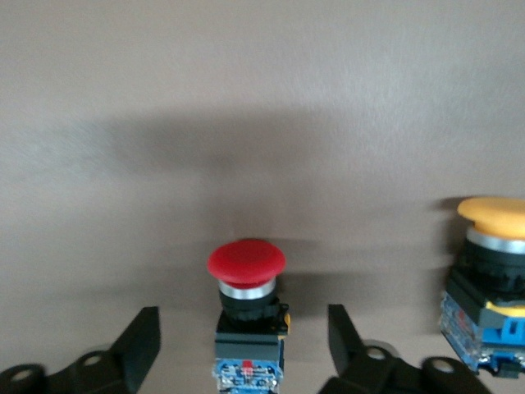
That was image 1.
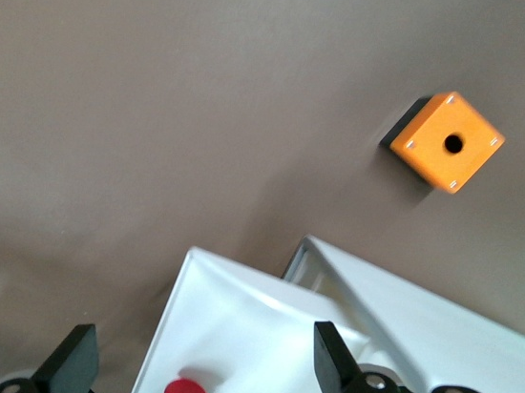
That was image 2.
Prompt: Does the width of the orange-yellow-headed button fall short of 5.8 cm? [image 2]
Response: no

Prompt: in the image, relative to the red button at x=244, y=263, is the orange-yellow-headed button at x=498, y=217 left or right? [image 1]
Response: right

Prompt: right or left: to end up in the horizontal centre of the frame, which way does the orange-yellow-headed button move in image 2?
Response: left

